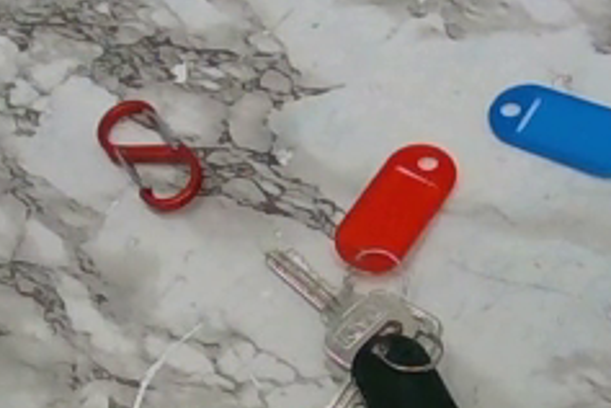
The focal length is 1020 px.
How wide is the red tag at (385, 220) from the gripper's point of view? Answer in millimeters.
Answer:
around 22 millimeters
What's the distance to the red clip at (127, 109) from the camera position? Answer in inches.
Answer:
around 13.8 inches
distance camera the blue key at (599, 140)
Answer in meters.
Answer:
around 0.295 meters
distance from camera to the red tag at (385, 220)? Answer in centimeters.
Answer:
around 30.3 centimeters
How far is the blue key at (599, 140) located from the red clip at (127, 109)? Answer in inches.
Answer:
around 6.0 inches
